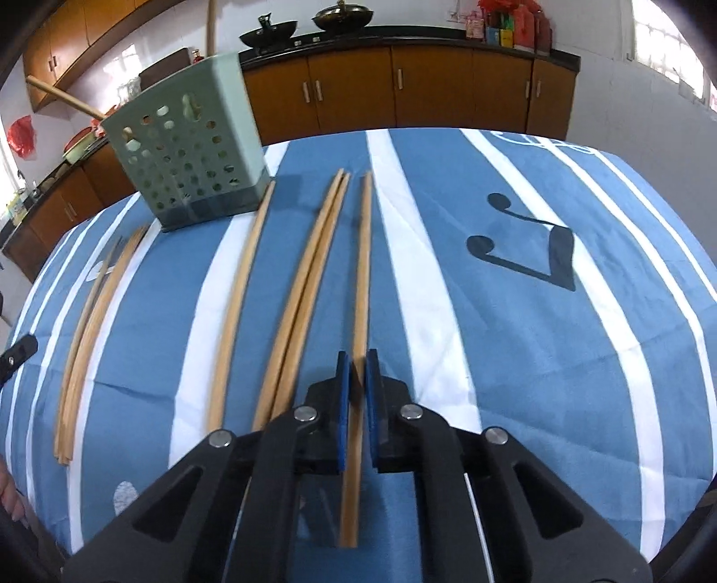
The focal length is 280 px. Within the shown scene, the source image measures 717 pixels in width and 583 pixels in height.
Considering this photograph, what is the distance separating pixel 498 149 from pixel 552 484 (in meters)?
0.344

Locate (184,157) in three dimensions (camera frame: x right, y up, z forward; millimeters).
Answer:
(-144, 112, 176)

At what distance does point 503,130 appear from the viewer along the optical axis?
120.5cm

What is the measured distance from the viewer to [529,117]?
111.4cm

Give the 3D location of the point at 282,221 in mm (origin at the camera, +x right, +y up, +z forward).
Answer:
(-60, 57, 210)

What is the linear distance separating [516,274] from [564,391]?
0.260 feet

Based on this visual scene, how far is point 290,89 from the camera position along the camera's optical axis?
38.67 inches

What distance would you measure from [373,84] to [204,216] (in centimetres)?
121.0

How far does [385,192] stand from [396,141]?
0.402ft

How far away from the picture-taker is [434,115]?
45.41 inches

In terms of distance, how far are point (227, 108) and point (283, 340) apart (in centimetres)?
17.0

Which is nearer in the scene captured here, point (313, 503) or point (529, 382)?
point (313, 503)

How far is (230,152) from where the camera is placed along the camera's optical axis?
0.597 feet

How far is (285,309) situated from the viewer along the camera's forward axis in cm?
15.6

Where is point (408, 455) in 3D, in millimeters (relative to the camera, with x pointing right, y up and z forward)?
(14, -45, 66)

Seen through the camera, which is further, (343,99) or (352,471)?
(343,99)

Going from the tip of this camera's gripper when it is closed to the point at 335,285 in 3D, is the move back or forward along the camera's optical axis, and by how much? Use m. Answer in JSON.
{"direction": "forward", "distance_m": 0.034}

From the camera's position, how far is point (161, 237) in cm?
22.9

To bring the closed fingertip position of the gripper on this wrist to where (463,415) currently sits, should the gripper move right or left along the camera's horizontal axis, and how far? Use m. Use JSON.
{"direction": "right", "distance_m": 0.046}

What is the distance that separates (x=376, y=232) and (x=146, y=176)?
0.218 meters

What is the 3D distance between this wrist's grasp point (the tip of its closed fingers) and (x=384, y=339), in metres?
0.020

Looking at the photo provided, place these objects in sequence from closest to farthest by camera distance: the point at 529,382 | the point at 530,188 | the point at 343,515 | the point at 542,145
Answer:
the point at 343,515, the point at 529,382, the point at 530,188, the point at 542,145

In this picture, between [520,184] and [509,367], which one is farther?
[520,184]

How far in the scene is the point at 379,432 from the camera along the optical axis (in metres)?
0.073

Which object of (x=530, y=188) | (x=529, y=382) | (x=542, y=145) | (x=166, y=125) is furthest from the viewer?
(x=542, y=145)

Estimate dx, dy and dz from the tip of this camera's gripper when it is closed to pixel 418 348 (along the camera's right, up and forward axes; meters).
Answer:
(0.029, 0.009, 0.003)

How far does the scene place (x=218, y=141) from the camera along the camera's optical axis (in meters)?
0.172
